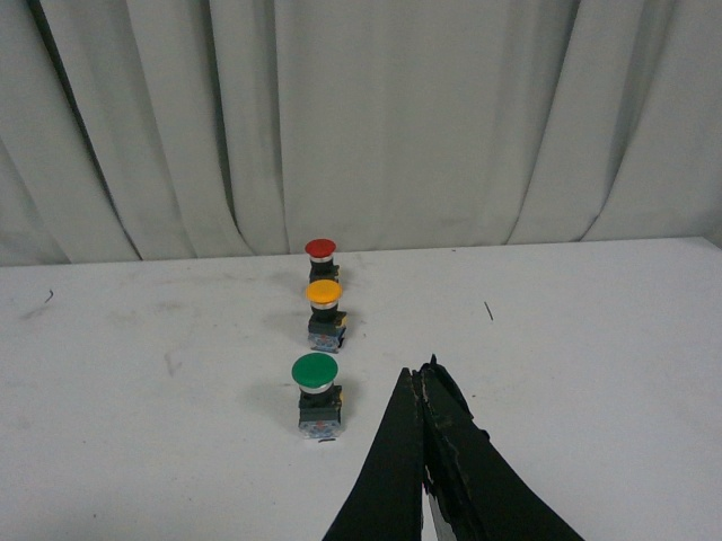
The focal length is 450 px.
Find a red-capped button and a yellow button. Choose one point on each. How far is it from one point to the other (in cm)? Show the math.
Red-capped button: at (319, 247), depth: about 54.7 cm
Yellow button: at (322, 292), depth: about 46.6 cm
Offset in the image plane: about 5.3 cm
Depth offset = 54.7 - 46.6 = 8.1 cm
Straight-line distance = sqrt(offset in the image plane^2 + depth offset^2) = sqrt(5.3^2 + 8.1^2) = 9.7 cm
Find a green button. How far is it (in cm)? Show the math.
Position in the image: (314, 371)
Opposite edges: (292, 370), (337, 370)
Apparent size = 337 - 292 = 45 px
Actual size: about 3.7 cm
Distance from the camera = focal length * actual size / apparent size = 450 * 3.7 / 45 = 37.0 cm
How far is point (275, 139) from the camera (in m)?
0.57
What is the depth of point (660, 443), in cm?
39.0
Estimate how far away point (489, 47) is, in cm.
50.6
